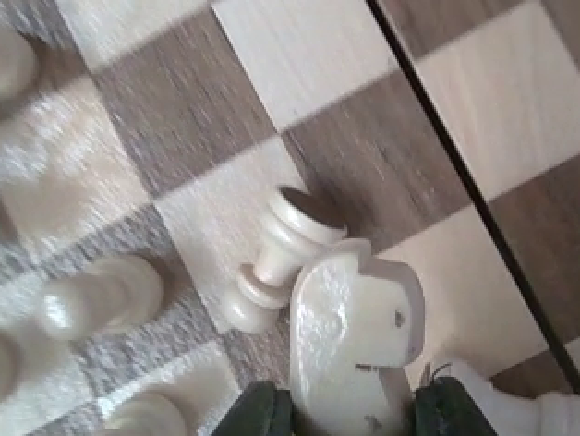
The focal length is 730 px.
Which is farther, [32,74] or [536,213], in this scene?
[32,74]

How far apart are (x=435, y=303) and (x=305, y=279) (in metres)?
0.06

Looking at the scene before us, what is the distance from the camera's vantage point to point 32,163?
0.16 meters

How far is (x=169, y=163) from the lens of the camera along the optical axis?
0.15 meters

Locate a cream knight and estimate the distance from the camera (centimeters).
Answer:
[361, 339], 8.3 centimeters

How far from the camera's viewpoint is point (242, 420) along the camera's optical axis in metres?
0.08

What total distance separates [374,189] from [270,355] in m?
0.04

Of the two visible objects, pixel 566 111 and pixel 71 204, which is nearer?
pixel 566 111

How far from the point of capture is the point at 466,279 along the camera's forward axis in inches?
5.48

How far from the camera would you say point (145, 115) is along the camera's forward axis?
15.2 centimetres

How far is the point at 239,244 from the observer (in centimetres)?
14.8

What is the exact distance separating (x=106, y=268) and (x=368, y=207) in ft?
0.17

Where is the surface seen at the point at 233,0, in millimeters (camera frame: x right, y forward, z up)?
(-12, 147, 45)

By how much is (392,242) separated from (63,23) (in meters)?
0.08

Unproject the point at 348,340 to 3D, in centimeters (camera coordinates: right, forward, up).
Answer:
(0.7, 8.3, -1.4)

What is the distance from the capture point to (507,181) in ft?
0.45

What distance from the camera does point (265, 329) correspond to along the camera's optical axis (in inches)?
5.68
